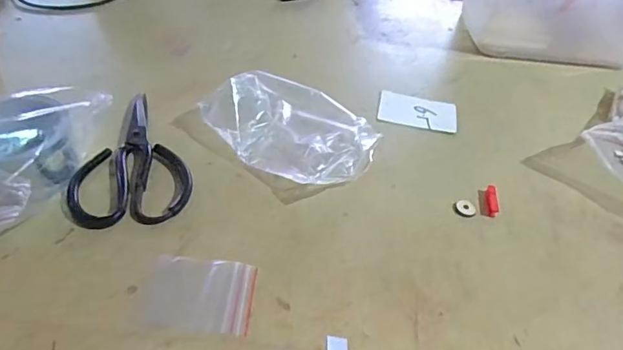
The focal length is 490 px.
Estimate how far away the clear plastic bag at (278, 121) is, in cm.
50.2
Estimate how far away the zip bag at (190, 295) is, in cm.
37.7
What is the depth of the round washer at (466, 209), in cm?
47.6
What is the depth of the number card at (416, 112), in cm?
58.9
